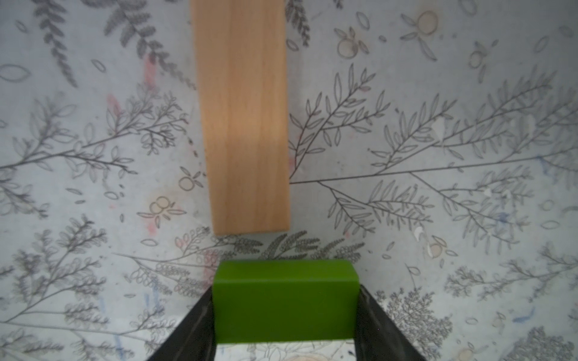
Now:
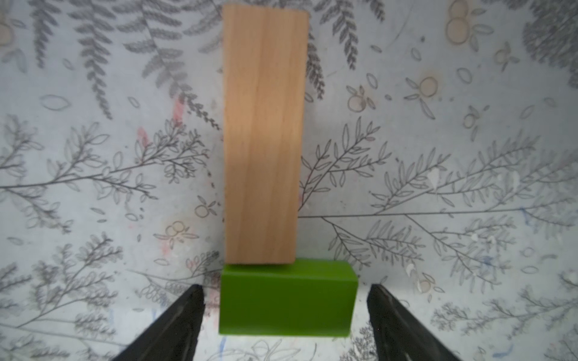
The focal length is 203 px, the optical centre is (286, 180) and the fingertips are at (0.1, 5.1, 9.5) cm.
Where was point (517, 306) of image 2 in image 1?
[537, 265]
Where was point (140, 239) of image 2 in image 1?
[123, 219]
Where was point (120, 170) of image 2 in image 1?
[93, 144]
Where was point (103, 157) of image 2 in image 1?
[72, 130]
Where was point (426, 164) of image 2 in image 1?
[430, 113]
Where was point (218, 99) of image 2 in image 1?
[191, 55]
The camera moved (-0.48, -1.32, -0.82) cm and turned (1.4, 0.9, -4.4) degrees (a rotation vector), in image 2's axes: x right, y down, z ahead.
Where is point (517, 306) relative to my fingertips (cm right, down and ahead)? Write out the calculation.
Same point in image 1: (537, 265)
Lens distortion: small, but non-square pixels can throw off triangulation
Depth by eye ≈ 12.1 cm
Right of the camera ≈ 13.8 cm
Down from the camera ≈ 7.1 cm
Offset = (right, down, depth) - fingertips = (13.8, 7.1, 12.1) - (0.1, 5.1, 9.5) = (13.7, 2.0, 2.6) cm
Would closing now pinch that exact spot? no
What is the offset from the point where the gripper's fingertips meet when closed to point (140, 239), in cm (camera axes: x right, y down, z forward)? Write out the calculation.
Same point in image 1: (123, 219)
Lens distortion: small
Without the rotation = (123, 219) rotated by (-1.4, -0.9, 4.4) degrees = (114, 212)
Parallax in y = 212 - 239 = -27 px
Pixels from centre = 212 - 180 = 32 px
Depth = (focal length · move down - pixels from centre · move ahead) / parallax = (203 · (-1.32) - 32 · (-0.82)) / (-27) = (-267.96 - (-26.24)) / (-27) = -241.72 / (-27) = 9.0 cm
Right of the camera ≈ -6.5 cm
Down from the camera ≈ 2.4 cm
Offset = (right, down, depth) - fingertips = (-6.5, 2.4, 9.0) - (0.1, 5.1, 9.5) = (-6.6, -2.7, -0.5) cm
Would closing now pinch that exact spot? no
